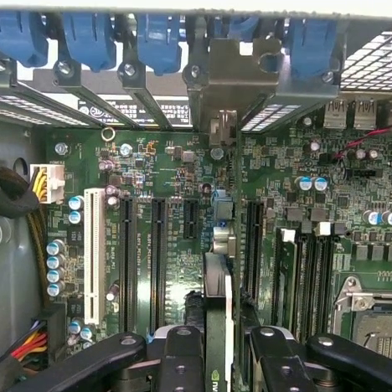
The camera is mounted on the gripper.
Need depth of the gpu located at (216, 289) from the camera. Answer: 137 mm
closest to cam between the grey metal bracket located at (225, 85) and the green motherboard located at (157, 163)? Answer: the grey metal bracket
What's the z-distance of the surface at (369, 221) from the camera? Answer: 212 mm
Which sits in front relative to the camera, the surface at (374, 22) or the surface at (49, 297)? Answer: the surface at (374, 22)
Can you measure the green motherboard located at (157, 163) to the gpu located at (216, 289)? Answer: 102 mm
